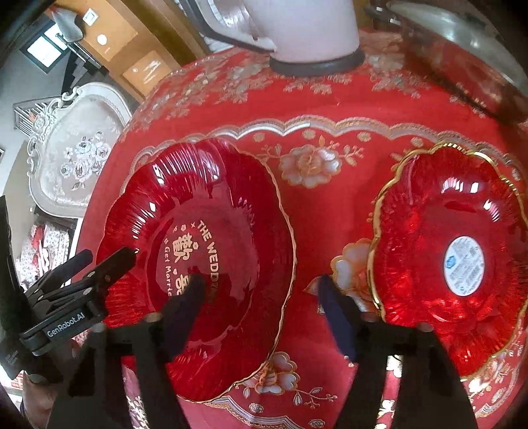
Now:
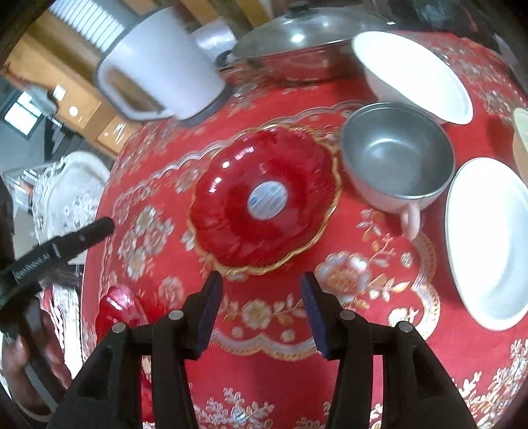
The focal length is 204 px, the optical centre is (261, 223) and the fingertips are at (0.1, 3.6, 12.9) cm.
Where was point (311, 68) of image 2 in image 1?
[485, 92]
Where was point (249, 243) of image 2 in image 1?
[439, 326]
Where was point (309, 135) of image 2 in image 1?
[515, 196]
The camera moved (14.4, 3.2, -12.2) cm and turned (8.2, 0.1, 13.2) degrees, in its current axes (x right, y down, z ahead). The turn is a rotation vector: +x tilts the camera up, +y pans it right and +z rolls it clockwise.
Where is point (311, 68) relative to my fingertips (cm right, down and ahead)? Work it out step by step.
Match in image 1: (485, 92)
Lens distortion: too large to triangulate
Estimated depth ≈ 20.7 cm
Right of the camera ≈ 6.6 cm
Down from the camera ≈ -20.8 cm
From the fingertips = (right, down, depth) - fingertips = (6.6, -20.8, 20.7) - (0.1, 3.6, 12.9) = (6.5, -24.4, 7.8) cm
Between the fingers? no
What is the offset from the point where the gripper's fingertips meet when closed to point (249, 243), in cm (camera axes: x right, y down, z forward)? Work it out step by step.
Match in image 1: (439, 326)
Lens distortion: too large to triangulate
Estimated depth ≈ 19.7 cm
Right of the camera = (x - centre x) × depth / focal length = (249 - 261) × 19.7 / 204 = -1.2 cm
Down from the camera = (y - centre y) × depth / focal length = (243 - 223) × 19.7 / 204 = 1.9 cm
From the fingertips = (right, down, depth) - fingertips = (-1.2, 1.9, 19.7) - (0.1, 3.6, 12.9) = (-1.3, -1.7, 6.8) cm
Between the fingers? no
